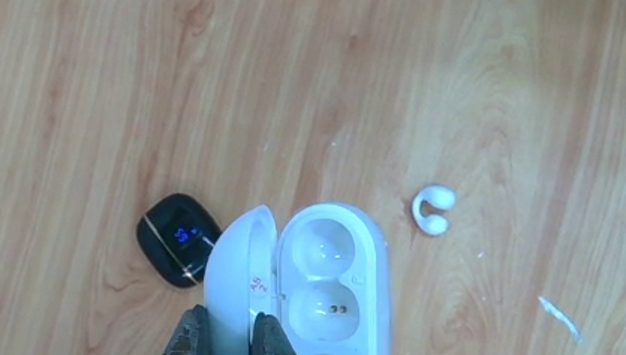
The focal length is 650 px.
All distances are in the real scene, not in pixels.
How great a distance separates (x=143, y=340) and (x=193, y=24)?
0.662 ft

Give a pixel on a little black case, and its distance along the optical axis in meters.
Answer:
[180,240], 0.371 meters

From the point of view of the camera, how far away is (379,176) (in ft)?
1.29

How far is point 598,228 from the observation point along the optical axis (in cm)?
38.1

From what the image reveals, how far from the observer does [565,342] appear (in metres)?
0.37

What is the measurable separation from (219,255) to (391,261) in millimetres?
251

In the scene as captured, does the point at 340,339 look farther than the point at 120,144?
No

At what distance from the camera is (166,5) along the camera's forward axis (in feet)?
1.39

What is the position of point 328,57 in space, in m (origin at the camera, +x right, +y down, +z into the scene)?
(0.008, -0.072, 0.409)

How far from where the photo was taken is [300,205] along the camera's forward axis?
1.287 feet

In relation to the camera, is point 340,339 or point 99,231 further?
point 99,231

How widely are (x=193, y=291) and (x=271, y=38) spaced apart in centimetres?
16.4

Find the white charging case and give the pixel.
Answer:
[337, 279]

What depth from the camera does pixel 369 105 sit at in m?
0.40

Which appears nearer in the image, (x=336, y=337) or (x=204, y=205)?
(x=336, y=337)

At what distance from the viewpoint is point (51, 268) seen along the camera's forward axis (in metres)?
0.39

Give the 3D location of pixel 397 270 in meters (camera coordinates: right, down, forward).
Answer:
(0.048, 0.055, 0.382)

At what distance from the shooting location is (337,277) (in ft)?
0.49

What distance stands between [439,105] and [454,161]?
34 millimetres
